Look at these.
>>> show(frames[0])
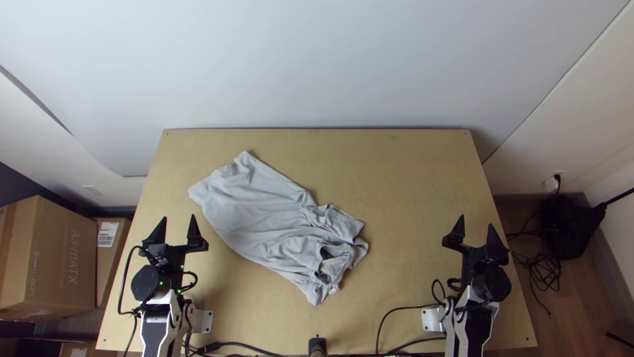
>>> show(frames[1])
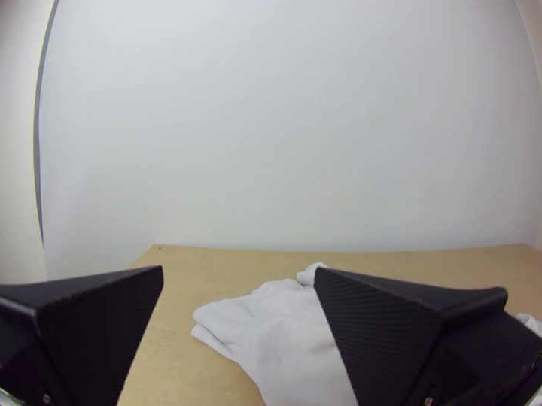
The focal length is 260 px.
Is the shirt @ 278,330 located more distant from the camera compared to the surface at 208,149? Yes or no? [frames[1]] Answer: no
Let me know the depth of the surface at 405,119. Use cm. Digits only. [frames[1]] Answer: 55
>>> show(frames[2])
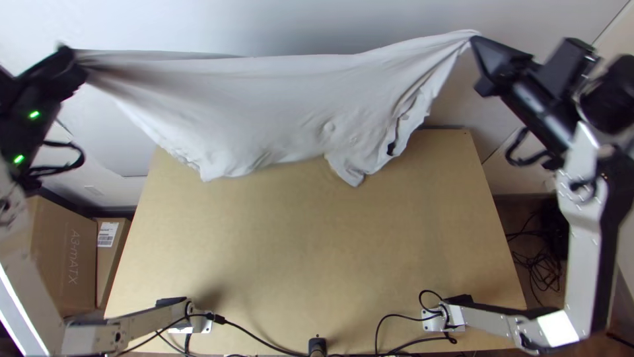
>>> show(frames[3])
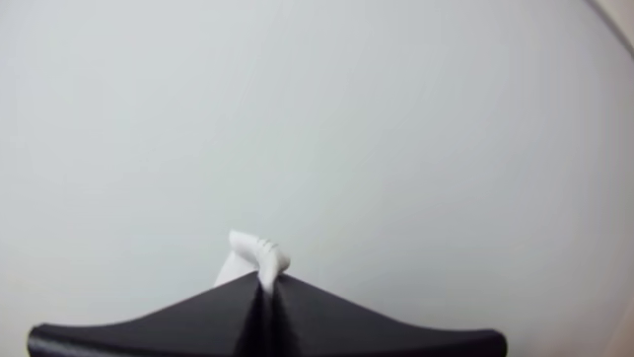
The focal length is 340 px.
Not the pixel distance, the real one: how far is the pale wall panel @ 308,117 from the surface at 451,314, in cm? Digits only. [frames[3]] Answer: 37
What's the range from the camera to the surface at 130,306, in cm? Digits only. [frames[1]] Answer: 7
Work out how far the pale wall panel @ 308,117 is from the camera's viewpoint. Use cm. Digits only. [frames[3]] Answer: 44
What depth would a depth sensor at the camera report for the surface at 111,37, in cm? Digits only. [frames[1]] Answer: 45
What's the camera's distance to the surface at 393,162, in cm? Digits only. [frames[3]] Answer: 45
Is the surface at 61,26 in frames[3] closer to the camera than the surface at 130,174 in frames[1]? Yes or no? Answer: yes
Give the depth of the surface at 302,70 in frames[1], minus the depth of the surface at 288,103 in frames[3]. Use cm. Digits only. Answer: 7
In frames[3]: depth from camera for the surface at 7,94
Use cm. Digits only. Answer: 38
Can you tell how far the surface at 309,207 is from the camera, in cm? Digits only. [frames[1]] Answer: 57
